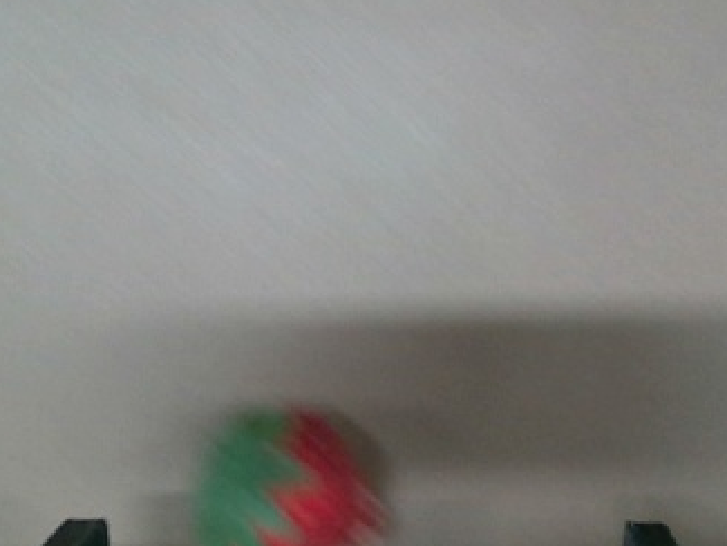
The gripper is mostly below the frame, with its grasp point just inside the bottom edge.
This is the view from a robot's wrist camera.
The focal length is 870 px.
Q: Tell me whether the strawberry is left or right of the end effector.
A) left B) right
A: A)
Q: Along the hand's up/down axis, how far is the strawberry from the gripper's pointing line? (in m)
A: up 0.011 meters
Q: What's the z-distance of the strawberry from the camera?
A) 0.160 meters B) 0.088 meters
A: A)
